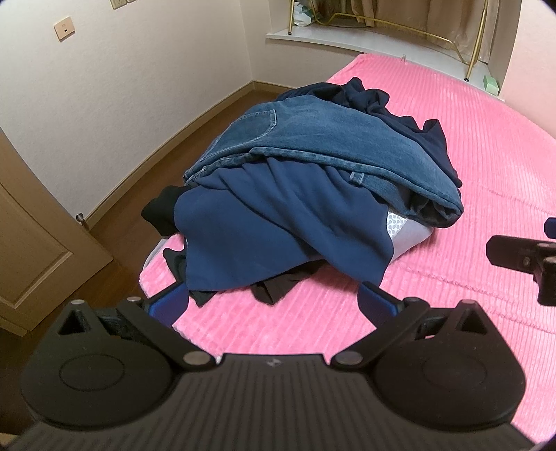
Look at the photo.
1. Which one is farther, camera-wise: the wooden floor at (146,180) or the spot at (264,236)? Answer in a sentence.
Given the wooden floor at (146,180) and the spot at (264,236), the farther one from the lens is the wooden floor.
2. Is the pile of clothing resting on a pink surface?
Yes, it is.
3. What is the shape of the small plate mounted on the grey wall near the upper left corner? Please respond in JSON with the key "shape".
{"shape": "rectangular"}
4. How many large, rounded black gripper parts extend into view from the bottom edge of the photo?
Two
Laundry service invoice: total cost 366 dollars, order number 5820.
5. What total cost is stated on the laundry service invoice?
366 dollars
